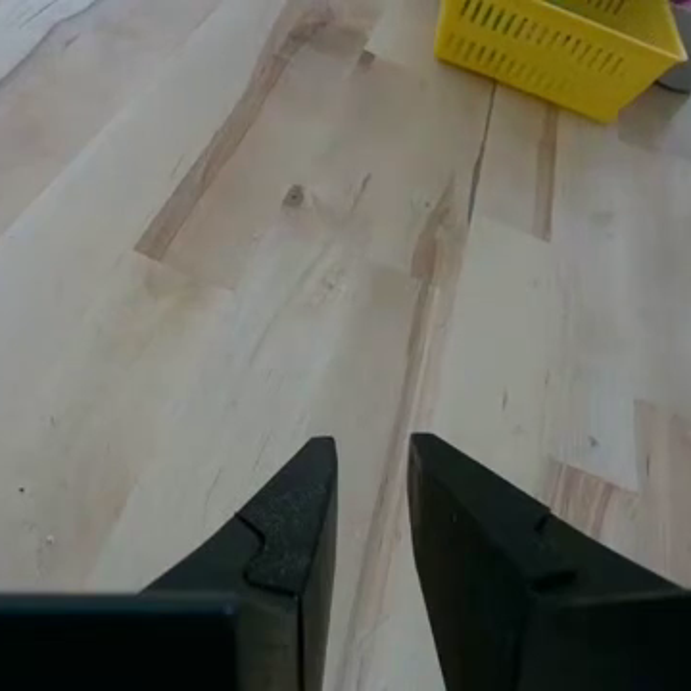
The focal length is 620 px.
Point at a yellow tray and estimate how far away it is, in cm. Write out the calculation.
Pixel: (582, 50)
Edge pixels: (448, 61), (680, 61)
Apparent size = 680 − 448 = 232 px
Physical size ≈ 13.6 cm
Distance = focal length × physical size / apparent size = 620 × 13.6 / 232 = 36.3 cm
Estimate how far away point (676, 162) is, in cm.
40.4
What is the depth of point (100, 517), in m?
0.18
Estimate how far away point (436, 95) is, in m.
0.37
